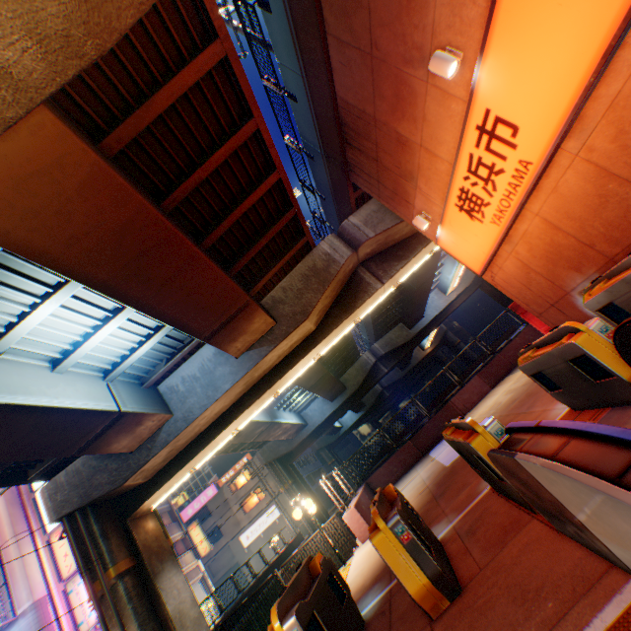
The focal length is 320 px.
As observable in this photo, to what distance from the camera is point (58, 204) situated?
16.9ft

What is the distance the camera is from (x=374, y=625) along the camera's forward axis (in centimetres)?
469

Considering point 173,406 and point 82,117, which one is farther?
point 173,406

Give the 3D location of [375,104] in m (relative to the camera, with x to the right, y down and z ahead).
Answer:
(1.45, -5.13, 7.65)

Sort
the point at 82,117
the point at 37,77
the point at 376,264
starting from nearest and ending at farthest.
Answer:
the point at 37,77, the point at 82,117, the point at 376,264

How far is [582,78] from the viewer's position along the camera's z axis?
4.02 metres

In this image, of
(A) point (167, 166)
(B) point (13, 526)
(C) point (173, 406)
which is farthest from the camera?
(B) point (13, 526)

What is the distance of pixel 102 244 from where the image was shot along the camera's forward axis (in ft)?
19.8

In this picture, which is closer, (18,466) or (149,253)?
(149,253)

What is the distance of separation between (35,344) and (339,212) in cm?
1219

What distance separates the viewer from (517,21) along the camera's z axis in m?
4.13

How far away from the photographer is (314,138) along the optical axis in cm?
1154

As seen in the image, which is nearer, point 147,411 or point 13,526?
point 147,411

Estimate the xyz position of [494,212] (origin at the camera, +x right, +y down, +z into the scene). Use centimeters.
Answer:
(387, -223, 682)

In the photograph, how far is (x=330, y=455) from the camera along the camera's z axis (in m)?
55.9

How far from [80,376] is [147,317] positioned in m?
2.59

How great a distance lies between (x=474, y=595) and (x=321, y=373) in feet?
63.7

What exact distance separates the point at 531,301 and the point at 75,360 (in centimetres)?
1274

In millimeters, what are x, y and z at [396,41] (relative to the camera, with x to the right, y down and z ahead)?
(1541, -5183, 5977)

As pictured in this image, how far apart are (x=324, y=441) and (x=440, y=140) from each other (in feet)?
184

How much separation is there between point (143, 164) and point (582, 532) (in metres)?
9.15

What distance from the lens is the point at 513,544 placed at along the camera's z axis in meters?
3.64

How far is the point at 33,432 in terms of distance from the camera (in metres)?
8.23
